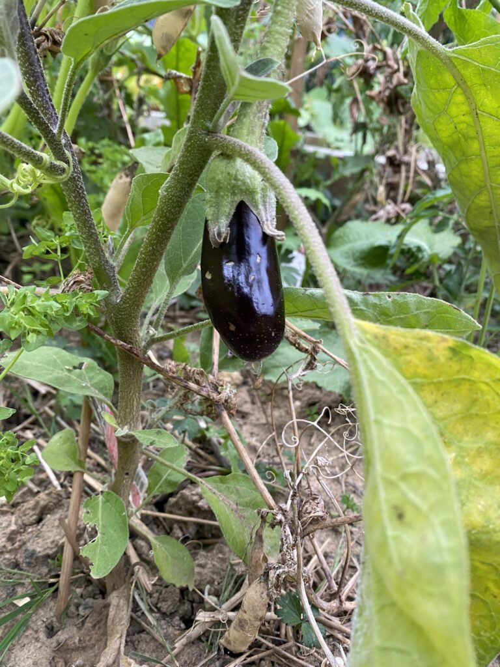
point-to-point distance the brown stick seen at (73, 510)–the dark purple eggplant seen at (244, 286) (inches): 11.4
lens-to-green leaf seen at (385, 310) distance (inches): 24.3
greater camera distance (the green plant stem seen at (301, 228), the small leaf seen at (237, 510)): small leaf
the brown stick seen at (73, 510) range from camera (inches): 28.5
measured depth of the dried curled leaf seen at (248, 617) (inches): 24.7
